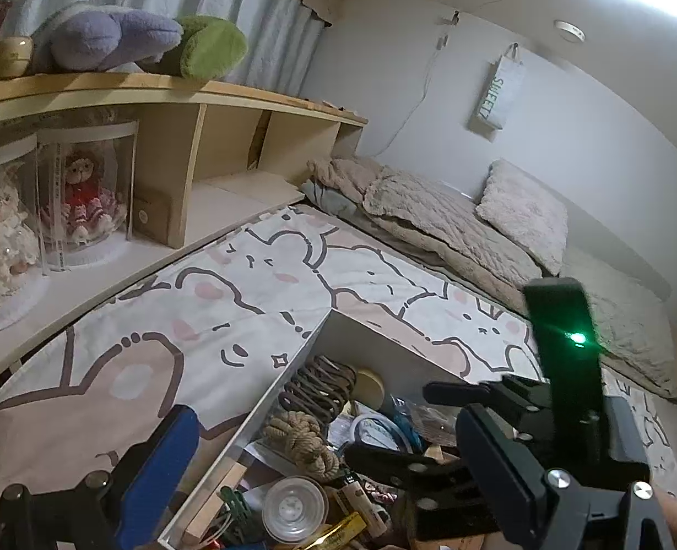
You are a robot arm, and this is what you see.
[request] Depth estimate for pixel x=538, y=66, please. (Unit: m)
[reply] 1.004 m
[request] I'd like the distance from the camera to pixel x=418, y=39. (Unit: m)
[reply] 1.120 m
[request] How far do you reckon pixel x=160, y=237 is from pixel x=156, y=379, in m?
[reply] 0.287 m
